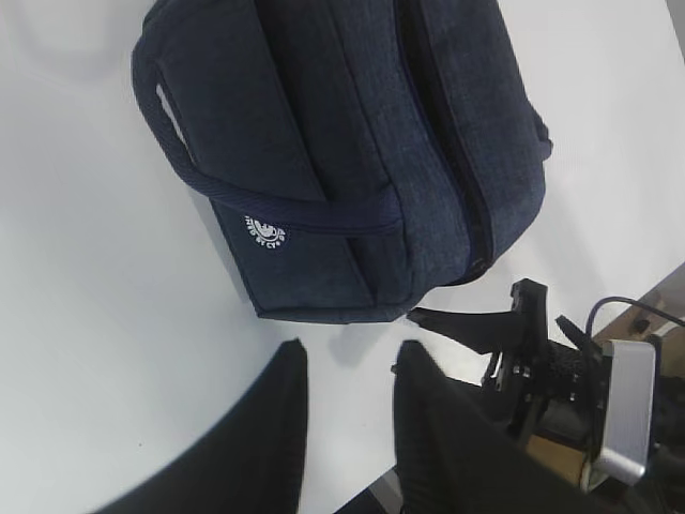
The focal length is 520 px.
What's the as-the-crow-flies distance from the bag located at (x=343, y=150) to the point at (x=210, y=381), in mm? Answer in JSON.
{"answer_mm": 213}
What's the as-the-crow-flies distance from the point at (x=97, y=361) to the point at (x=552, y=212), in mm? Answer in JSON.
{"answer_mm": 448}
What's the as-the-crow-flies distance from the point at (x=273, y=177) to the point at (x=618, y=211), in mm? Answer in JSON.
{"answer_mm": 494}
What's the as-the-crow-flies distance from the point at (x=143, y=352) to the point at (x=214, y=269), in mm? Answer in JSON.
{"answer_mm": 72}
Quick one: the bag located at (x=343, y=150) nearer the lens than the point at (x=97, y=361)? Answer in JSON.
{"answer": true}
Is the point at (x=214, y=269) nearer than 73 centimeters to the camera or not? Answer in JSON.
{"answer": true}
